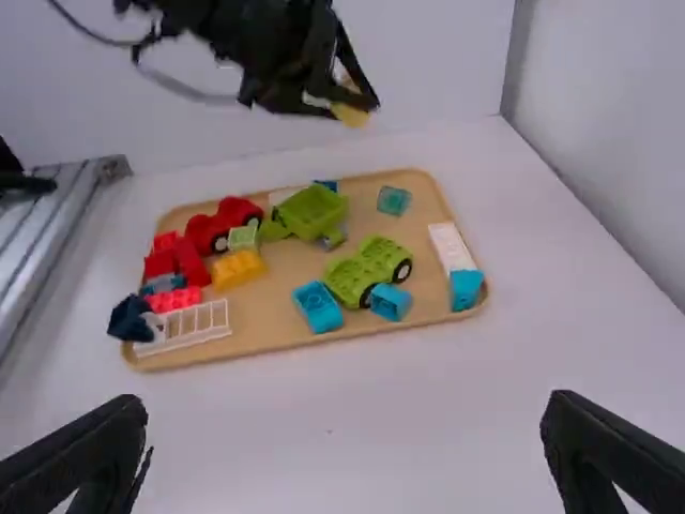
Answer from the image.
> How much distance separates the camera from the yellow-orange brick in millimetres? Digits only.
470
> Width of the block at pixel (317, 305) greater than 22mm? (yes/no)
yes
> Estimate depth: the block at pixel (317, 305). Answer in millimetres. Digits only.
417
